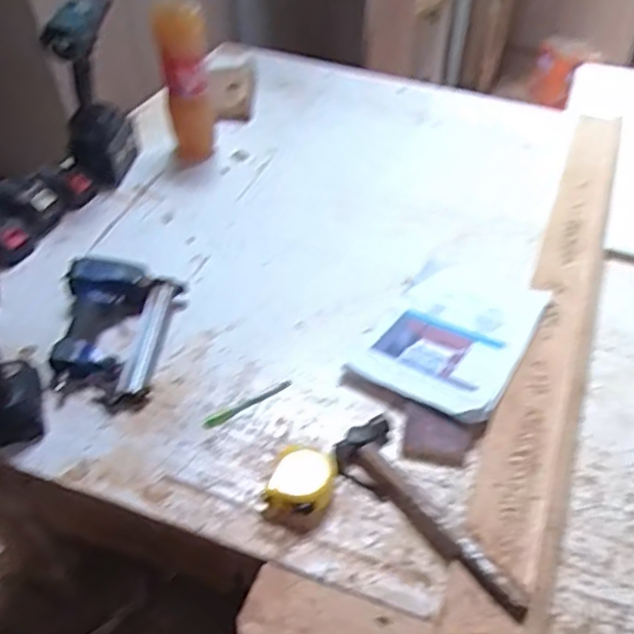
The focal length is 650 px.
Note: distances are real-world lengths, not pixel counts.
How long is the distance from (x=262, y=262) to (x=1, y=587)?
104.3 centimetres

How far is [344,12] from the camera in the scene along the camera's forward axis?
1878mm

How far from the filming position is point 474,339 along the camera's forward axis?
953 millimetres

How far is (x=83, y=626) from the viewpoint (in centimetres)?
148.1

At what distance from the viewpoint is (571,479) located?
0.779 m

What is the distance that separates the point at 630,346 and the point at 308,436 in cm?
50.8

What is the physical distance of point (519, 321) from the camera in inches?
38.72

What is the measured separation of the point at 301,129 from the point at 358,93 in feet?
0.665

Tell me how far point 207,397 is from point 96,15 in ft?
2.278

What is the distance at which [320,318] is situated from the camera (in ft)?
3.239

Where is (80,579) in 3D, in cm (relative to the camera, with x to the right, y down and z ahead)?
(-52.0, 57.9, 145.0)

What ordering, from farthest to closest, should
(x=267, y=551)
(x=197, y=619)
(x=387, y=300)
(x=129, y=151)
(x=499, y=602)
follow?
(x=197, y=619), (x=129, y=151), (x=387, y=300), (x=267, y=551), (x=499, y=602)

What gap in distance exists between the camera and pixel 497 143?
142.8cm

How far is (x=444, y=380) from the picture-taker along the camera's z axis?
0.882m

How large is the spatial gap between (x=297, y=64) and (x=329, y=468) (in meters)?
1.163

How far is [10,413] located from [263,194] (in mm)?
618

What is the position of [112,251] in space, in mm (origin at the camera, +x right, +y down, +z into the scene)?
(-334, -106, 1104)

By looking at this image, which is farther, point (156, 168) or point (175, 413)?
point (156, 168)

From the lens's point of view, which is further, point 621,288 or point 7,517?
point 7,517

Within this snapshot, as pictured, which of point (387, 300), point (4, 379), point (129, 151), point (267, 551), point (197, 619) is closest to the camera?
point (267, 551)

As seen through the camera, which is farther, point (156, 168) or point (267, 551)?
point (156, 168)

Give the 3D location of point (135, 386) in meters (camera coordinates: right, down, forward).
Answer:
(-0.240, 0.093, 0.883)

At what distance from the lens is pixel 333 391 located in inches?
34.78
